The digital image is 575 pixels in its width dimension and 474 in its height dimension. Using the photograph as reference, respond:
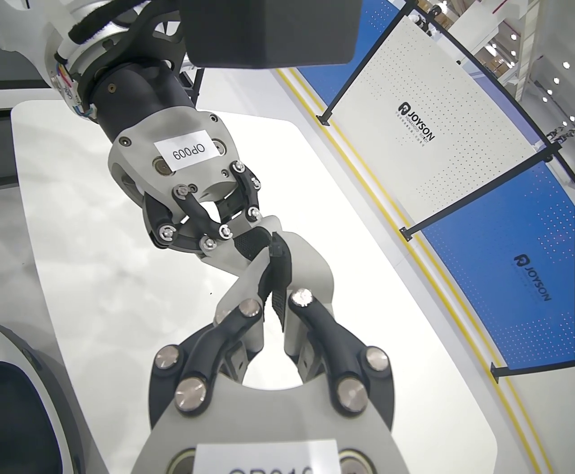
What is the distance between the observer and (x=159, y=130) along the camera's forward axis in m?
0.117

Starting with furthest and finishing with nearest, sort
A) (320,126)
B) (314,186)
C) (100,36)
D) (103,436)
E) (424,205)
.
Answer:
(320,126), (424,205), (314,186), (103,436), (100,36)

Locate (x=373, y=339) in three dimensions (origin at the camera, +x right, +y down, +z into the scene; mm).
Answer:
(164, 195, 389)

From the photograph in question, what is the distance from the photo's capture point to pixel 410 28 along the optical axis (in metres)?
1.264

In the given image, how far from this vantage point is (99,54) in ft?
0.337

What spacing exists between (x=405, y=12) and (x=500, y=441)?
121.36 inches

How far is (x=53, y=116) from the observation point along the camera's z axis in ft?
0.925

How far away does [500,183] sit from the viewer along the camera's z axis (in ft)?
4.015

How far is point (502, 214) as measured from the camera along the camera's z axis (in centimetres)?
129.2

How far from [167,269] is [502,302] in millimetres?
2200

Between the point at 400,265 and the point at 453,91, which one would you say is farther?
the point at 400,265

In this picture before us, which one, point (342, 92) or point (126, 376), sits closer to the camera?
point (126, 376)

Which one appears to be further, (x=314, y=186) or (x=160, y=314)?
(x=314, y=186)

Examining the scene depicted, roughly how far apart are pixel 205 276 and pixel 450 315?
2.197 meters

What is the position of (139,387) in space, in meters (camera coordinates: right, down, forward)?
(-0.138, 0.153, 0.206)

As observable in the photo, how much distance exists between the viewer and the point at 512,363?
63.15 inches

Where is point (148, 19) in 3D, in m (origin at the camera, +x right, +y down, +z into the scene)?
(-0.059, -0.094, 0.090)

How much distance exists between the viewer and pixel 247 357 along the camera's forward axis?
81 mm

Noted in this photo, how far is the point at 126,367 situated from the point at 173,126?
9.04 inches

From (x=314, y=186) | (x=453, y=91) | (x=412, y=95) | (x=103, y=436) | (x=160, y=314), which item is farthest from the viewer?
(x=412, y=95)

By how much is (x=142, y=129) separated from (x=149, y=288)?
0.659 feet

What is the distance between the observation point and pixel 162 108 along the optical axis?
119 mm

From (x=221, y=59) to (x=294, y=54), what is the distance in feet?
0.072
